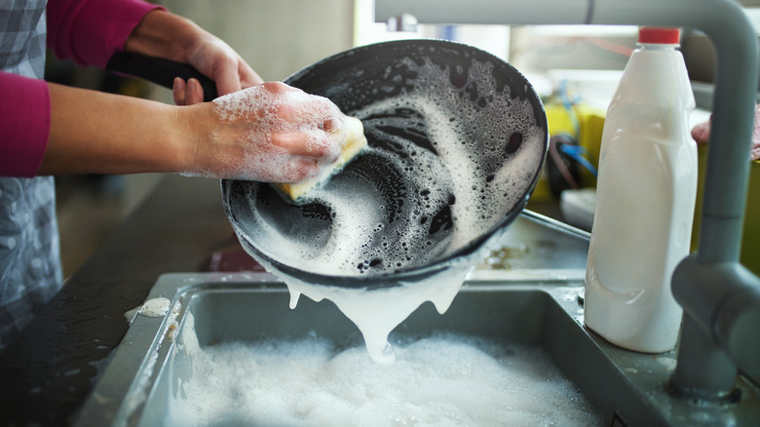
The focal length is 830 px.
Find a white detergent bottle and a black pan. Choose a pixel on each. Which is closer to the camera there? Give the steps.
White detergent bottle: at (643, 200), depth ≈ 65.1 cm
Black pan: at (405, 169), depth ≈ 77.2 cm
Comparison: 65.1 < 77.2
Answer: white detergent bottle
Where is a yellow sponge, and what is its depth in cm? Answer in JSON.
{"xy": [343, 159], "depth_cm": 75.0}
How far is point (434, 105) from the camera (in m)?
0.78
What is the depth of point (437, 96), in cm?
77.4
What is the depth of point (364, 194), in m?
0.76
